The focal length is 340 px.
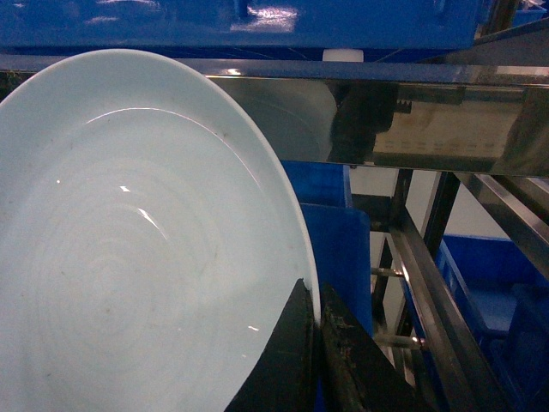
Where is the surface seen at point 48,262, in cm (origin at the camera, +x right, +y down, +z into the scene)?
(-9.6, 2.0, 14.3)

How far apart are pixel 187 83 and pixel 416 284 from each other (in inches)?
28.40

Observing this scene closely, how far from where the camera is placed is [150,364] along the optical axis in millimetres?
121

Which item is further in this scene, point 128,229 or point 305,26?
point 305,26

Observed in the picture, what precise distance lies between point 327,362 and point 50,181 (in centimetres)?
13.7

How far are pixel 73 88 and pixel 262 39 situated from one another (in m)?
0.09

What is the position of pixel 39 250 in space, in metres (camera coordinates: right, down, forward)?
(-0.101, 0.016, 0.145)

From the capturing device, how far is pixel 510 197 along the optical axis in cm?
56.7

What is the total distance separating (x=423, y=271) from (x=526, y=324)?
20.2cm

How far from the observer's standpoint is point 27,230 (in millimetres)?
148

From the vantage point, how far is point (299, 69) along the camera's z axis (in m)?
0.20

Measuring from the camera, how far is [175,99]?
4.67 inches

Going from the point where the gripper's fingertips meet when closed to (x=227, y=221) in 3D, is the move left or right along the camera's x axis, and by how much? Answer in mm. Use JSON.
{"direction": "left", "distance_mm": 26}

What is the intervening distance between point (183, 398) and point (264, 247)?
59 millimetres

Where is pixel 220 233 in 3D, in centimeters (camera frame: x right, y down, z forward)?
(-2.0, 0.7, 11.8)

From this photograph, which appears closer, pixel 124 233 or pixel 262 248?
pixel 262 248

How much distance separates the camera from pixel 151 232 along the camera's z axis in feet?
0.42

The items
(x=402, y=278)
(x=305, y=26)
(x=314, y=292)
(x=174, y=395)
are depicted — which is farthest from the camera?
(x=402, y=278)

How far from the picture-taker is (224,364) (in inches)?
4.38

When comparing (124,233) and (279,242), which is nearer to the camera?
(279,242)

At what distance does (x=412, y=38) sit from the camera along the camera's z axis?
0.16 metres

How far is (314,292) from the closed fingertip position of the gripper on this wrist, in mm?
14

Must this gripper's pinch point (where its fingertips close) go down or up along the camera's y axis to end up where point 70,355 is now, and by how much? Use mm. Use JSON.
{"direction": "down", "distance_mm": 33}

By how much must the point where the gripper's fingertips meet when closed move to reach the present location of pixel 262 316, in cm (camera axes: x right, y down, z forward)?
(-1.4, 0.8, 0.1)

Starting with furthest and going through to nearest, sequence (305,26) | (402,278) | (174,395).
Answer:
(402,278) > (305,26) > (174,395)

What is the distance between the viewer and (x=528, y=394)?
62.7 cm

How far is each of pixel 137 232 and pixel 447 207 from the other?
3.106ft
